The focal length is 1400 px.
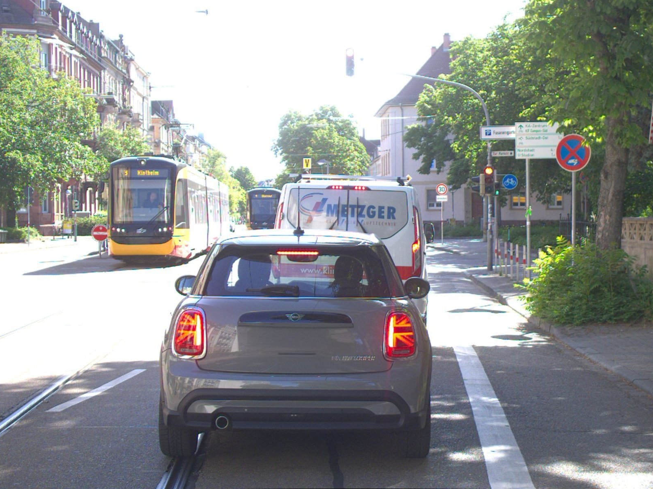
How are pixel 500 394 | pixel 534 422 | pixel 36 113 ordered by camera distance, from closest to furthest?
1. pixel 534 422
2. pixel 500 394
3. pixel 36 113

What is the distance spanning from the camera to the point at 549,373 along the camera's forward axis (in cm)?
1443

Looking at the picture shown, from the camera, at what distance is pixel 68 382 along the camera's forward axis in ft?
43.0

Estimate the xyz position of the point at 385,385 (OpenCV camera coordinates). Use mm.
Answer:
(350, 833, 8294)

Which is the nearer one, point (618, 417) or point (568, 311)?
point (618, 417)

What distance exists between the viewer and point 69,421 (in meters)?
10.4

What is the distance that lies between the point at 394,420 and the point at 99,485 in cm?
174

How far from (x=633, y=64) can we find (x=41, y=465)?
44.0 ft

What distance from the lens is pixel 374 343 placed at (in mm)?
8349

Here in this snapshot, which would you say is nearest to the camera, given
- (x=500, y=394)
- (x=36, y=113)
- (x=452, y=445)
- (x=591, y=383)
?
(x=452, y=445)

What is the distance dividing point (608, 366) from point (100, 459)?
8.19 m

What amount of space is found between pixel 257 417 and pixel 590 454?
2470 mm

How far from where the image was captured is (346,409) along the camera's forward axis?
27.2ft

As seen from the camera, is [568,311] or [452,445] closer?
[452,445]

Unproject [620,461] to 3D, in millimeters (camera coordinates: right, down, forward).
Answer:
(1942, 1427, 9204)

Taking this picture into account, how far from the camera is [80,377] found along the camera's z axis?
1376cm

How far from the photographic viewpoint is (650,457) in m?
9.34

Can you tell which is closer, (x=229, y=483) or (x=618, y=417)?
(x=229, y=483)

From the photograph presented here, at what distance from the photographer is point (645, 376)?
14.1 meters

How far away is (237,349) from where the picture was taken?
8.37 metres

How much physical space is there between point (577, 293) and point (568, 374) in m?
6.35

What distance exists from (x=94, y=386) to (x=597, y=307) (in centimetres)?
945

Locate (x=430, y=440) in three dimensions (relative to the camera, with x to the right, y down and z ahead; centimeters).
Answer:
(64, 120, 860)
